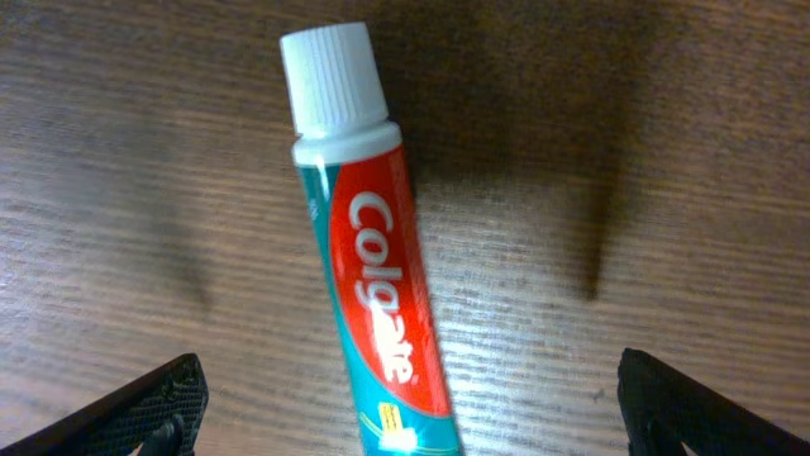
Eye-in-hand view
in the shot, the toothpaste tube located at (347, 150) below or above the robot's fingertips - Above.
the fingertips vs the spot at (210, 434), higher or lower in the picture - Higher.
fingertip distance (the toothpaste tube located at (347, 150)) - 5.3 cm.
